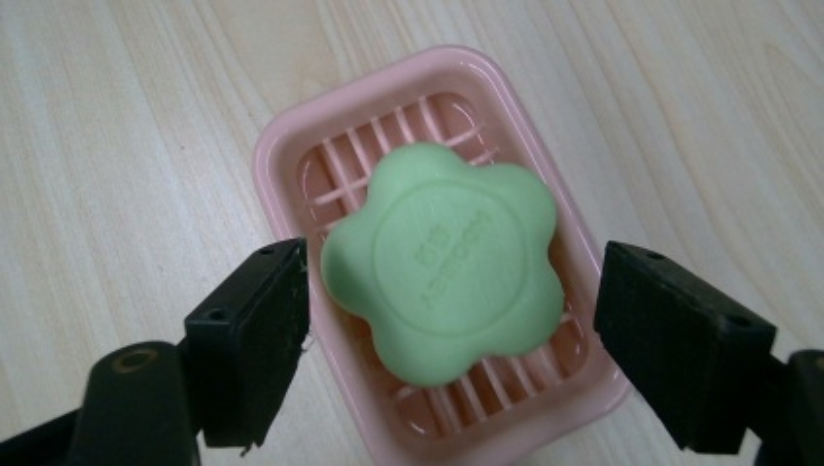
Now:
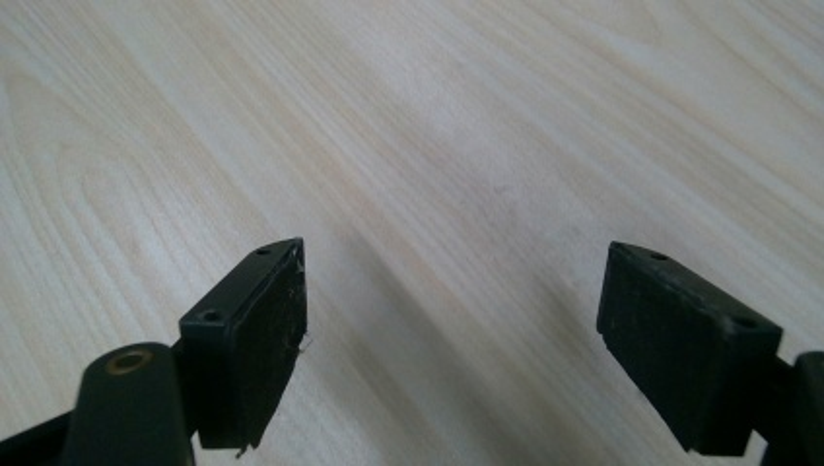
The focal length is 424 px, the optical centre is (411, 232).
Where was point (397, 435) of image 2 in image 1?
out of view
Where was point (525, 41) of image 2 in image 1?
out of view
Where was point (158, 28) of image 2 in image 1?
out of view
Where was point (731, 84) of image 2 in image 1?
out of view
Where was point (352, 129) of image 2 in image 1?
out of view
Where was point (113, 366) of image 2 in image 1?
on the gripper
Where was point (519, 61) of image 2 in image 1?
out of view
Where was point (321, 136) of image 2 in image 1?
out of view
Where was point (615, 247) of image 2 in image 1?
on the gripper
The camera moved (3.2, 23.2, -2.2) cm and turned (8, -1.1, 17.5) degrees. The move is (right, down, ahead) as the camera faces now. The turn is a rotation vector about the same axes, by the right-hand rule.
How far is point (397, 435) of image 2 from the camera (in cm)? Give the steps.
Same point in image 1: out of view, so can't triangulate
Depth ~ 11.2 cm
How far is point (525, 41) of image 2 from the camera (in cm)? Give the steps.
Same point in image 1: out of view, so can't triangulate
Depth ~ 13.8 cm
